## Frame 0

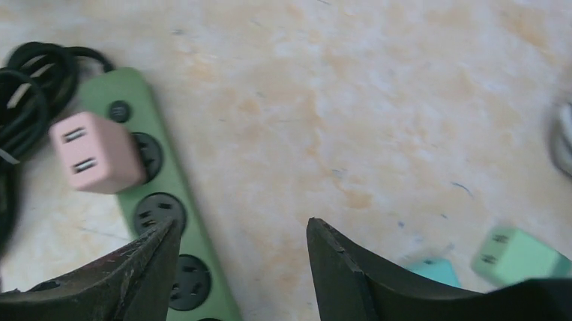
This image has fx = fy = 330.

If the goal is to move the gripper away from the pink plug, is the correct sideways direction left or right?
right
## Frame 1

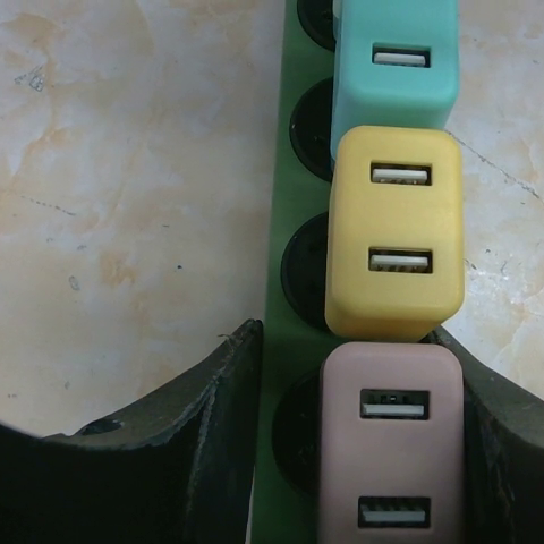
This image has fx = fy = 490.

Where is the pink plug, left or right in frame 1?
right
